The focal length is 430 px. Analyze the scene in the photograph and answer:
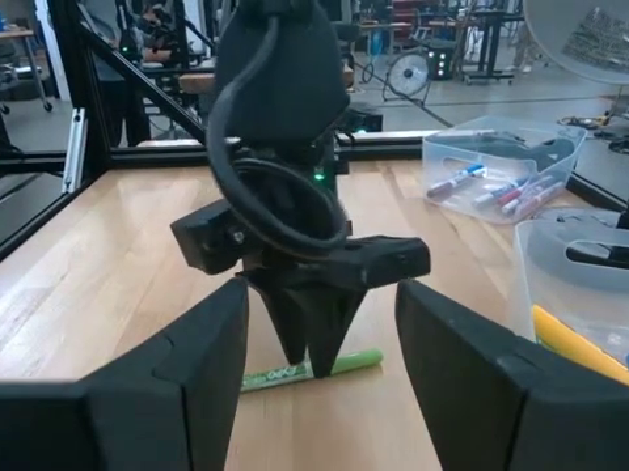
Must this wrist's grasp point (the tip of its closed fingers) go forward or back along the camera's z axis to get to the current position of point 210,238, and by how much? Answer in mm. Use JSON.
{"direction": "forward", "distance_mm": 123}

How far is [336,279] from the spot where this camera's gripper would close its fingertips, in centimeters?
11.4

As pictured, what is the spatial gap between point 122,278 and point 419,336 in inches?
15.95

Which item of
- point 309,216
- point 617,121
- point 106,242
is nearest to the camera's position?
point 309,216

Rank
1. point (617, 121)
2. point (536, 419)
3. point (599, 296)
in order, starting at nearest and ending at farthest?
point (536, 419) → point (599, 296) → point (617, 121)

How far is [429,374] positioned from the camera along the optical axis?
89 millimetres

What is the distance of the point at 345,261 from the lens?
0.217 meters

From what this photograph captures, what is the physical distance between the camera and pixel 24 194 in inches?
25.67

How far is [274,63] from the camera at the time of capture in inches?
7.66

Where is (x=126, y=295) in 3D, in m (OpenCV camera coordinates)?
(-0.185, 0.058, 0.403)

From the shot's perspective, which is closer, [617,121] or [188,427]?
[188,427]

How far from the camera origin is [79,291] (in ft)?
1.337

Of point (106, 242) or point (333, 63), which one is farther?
point (106, 242)

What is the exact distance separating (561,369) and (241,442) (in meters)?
0.236

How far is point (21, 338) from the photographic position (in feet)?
1.131

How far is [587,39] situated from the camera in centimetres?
36.0

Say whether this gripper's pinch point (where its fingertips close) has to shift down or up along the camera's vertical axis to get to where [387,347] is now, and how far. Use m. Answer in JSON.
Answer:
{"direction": "down", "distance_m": 0.069}

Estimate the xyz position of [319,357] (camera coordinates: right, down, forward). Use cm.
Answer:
(0.2, 8.3, 29.0)

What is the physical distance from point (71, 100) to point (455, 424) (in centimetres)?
79.7

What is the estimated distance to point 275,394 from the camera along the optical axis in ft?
0.965

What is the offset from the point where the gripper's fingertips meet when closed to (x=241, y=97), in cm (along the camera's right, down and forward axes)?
(-3.5, -8.2, 8.1)

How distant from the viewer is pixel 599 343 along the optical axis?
0.339 metres

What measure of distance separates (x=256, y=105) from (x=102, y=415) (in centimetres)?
17.9

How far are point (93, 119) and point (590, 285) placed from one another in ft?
2.437

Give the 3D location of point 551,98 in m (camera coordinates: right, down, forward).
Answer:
(1.970, -1.147, 3.699)

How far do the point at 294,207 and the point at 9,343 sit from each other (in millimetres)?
284
